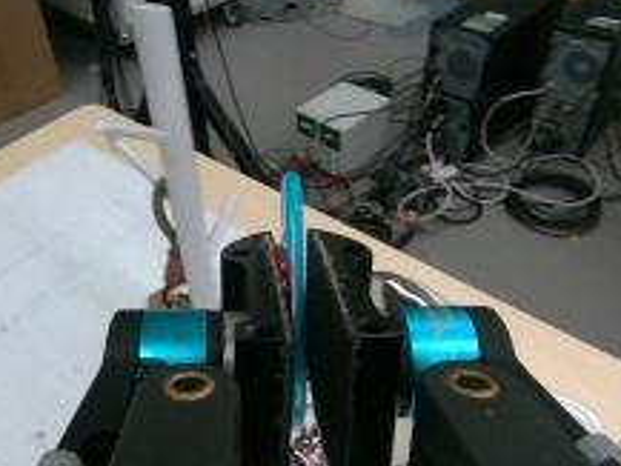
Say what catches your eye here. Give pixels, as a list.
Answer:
- thin blue ring [293, 241]

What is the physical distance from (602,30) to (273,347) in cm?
171.1

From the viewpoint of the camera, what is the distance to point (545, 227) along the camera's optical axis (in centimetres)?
155.3

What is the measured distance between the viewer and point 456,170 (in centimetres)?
168.1

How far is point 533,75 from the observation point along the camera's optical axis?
5.807 feet

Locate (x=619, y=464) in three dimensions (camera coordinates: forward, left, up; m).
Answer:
(0.069, -0.032, -0.024)

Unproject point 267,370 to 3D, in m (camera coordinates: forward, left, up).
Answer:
(0.081, 0.006, -0.018)

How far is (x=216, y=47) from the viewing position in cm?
235.6

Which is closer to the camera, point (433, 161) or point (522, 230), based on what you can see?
point (522, 230)

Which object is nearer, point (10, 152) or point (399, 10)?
point (10, 152)

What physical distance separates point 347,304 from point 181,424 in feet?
0.109

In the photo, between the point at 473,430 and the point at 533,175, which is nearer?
the point at 473,430

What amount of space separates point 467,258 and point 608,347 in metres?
0.334

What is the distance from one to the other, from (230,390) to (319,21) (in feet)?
8.383

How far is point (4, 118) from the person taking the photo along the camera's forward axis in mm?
1958

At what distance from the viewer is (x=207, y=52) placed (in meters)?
2.325

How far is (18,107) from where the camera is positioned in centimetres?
197.7

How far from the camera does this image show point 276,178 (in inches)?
65.31
